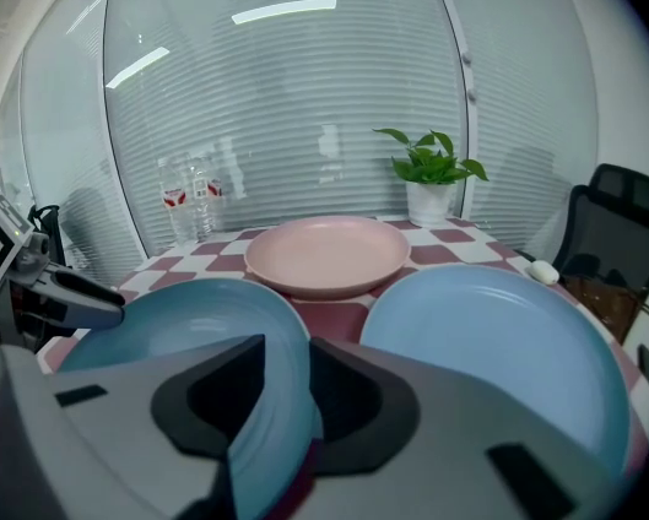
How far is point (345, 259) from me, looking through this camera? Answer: approx. 29.9 centimetres
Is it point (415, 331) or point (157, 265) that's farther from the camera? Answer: point (157, 265)
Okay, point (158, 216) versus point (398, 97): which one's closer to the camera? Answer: point (398, 97)
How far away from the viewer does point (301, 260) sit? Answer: approx. 30.3 centimetres
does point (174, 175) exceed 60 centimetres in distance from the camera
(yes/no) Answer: no
